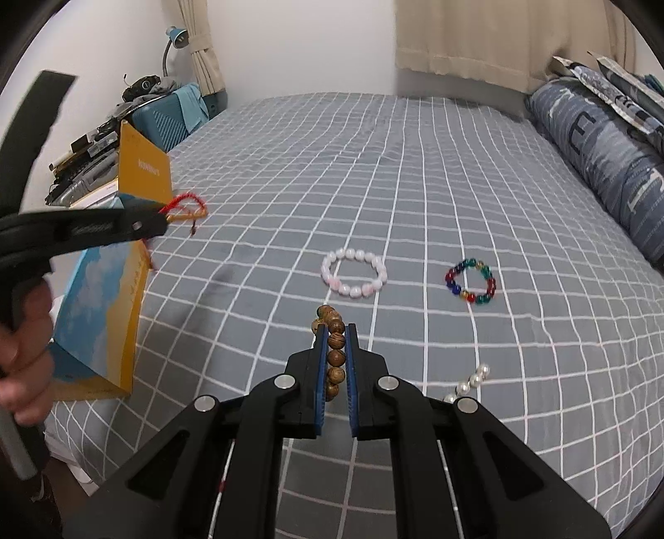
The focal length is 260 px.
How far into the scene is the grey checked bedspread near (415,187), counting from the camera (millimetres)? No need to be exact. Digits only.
433
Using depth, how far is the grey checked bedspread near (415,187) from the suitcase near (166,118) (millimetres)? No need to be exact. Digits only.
1016
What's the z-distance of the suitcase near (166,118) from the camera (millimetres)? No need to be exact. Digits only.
735
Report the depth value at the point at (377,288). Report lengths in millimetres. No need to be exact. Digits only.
261
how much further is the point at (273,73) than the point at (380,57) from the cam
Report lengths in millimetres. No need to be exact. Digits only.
121
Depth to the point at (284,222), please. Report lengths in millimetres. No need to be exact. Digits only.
365
